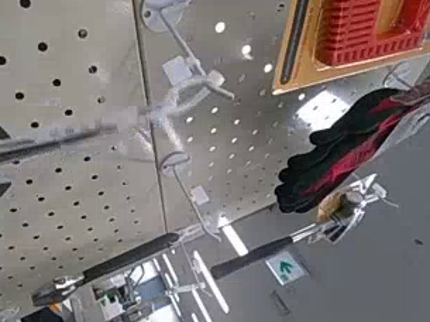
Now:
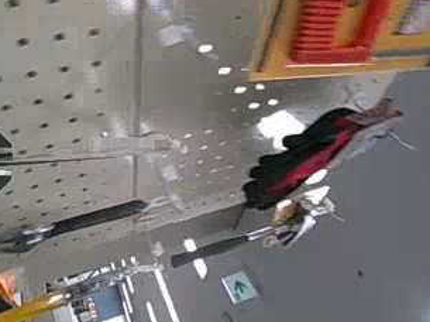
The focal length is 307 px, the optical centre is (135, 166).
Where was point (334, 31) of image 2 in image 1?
[372, 22]
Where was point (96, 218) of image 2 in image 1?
[127, 258]
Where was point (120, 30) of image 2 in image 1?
[121, 61]
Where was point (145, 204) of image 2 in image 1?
[177, 235]
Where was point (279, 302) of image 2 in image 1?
[331, 280]
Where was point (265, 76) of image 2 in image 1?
[292, 86]
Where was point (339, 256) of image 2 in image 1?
[391, 226]
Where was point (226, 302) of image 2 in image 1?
[273, 284]
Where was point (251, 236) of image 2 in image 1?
[295, 236]
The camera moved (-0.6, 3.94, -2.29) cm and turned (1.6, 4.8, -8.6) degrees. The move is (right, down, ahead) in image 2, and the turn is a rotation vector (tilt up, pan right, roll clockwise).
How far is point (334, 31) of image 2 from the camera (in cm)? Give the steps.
Match in image 1: (372, 22)
Lens distortion: small
Corrected for the turn = (372, 22) rotated by (-1.6, -4.8, 8.6) degrees = (348, 73)
Parallax in y = 73 - 31 = 42 px
Pixels from centre = 73 - 166 = -93 px
Depth = (focal length * move down - pixels from centre * move ahead) / parallax = (307 * 3.94 - (-93) * (-2.29)) / 42 = (1209.58 - 212.97) / 42 = 996.61 / 42 = 23.7 cm
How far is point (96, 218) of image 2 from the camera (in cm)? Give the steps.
Match in image 1: (127, 258)
Lens distortion: small
Corrected for the turn = (127, 258) rotated by (-1.6, -4.8, 8.6) degrees = (86, 264)
Parallax in y = 264 - 218 = 46 px
Pixels from centre = 264 - 166 = 98 px
Depth = (focal length * move down - pixels from centre * move ahead) / parallax = (307 * 3.94 - 98 * (-2.29)) / 46 = (1209.58 - (-224.42)) / 46 = 1434 / 46 = 31.2 cm
